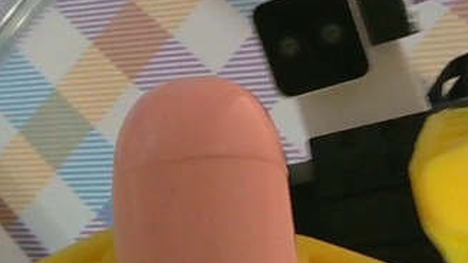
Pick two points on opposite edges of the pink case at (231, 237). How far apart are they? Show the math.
True size ~ 2.1 cm
Edge pixels: (115, 243), (295, 234)
Size in the image = sqrt((295 - 115)**2 + (243 - 234)**2) = 180 px
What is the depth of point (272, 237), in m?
0.063
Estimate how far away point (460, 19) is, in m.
0.716
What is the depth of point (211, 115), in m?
0.067
